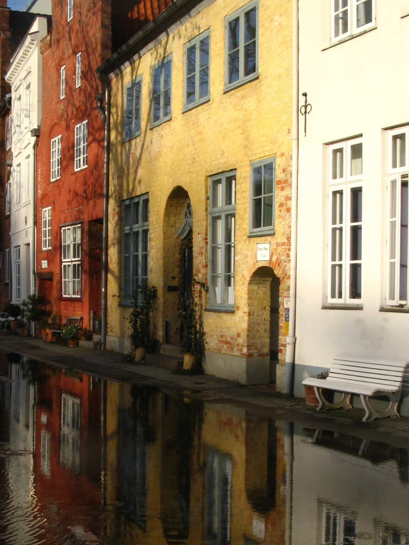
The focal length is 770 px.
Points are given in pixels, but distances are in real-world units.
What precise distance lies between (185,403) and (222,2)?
8340mm

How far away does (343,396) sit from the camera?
11644 mm

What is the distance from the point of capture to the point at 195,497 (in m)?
6.54

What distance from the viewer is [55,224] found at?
28668 mm

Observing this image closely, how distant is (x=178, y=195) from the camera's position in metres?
18.4

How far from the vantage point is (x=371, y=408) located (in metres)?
10.7

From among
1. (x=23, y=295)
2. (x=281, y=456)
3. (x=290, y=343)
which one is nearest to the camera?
(x=281, y=456)

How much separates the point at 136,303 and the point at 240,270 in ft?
19.7

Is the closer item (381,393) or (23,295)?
(381,393)

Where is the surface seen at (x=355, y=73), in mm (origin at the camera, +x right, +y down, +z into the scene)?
(2267, -2988, 11667)

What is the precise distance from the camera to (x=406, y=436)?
9.27 metres

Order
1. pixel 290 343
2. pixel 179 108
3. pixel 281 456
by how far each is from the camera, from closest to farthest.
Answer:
pixel 281 456
pixel 290 343
pixel 179 108

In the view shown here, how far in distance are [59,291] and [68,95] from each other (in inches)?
273

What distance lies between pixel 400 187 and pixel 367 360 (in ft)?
8.20

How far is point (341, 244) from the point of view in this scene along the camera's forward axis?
1212 cm

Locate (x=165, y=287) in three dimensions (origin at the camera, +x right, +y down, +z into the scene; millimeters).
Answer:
(-961, 372, 18945)

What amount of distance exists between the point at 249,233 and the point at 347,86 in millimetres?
3524

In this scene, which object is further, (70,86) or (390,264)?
(70,86)

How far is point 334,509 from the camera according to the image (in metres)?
6.11

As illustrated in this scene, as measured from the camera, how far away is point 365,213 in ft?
37.2

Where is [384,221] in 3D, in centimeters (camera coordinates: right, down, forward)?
(256, -72, 1098)

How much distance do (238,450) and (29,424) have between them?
3.21 m

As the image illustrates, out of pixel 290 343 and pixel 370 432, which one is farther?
pixel 290 343
